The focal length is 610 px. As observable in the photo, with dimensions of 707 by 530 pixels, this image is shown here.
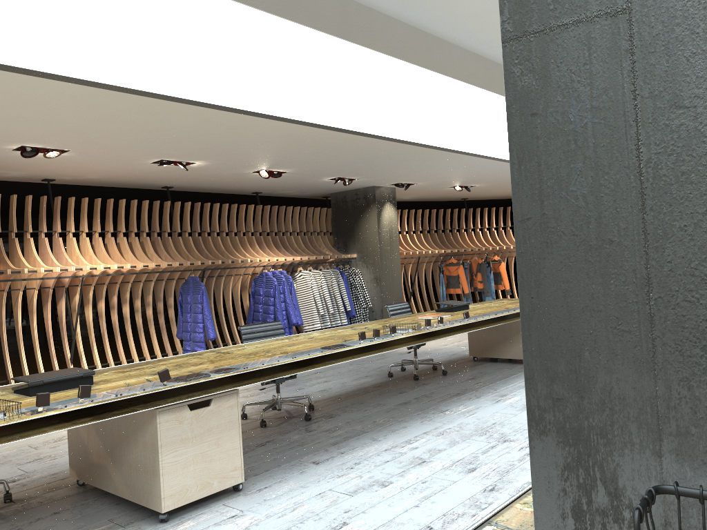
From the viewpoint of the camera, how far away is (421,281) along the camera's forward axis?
1385cm

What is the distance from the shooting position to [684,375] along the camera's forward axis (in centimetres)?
86

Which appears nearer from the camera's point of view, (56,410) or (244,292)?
(56,410)

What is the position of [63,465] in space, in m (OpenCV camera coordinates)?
(-2.15, 1.57, 4.55)

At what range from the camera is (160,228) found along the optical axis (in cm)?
1653

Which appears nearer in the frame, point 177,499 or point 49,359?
point 177,499

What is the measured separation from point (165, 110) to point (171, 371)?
2436mm

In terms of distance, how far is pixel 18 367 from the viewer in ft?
33.9

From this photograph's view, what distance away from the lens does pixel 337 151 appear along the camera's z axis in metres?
7.62

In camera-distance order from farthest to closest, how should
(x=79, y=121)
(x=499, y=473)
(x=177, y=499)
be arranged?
(x=79, y=121) > (x=499, y=473) > (x=177, y=499)

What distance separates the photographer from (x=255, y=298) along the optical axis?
32.9 ft

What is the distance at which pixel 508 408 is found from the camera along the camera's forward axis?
5.42m

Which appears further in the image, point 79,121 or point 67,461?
point 79,121

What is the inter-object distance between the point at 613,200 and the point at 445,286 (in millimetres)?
12881

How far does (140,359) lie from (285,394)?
467 cm

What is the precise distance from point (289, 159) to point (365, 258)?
3837 mm

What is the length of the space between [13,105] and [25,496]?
293 centimetres

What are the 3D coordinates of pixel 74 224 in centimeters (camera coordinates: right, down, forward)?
(-672, -72, 1478)

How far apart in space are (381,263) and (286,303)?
2.20 metres

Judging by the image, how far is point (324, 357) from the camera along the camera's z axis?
15.3ft

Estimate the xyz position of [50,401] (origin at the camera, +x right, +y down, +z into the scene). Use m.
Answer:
(-1.56, 0.76, 3.15)

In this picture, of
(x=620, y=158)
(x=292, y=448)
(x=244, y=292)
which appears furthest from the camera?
(x=244, y=292)

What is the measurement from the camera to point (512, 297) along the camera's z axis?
1995 centimetres
